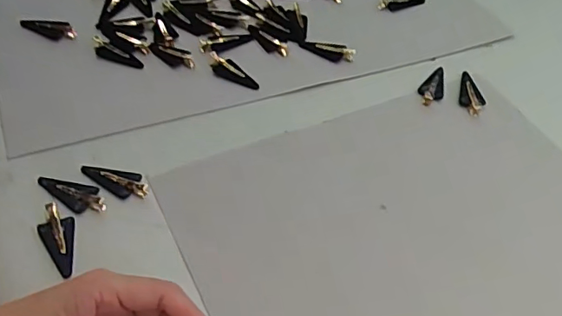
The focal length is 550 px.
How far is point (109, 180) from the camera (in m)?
0.45
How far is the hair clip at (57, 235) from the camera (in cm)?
41.4
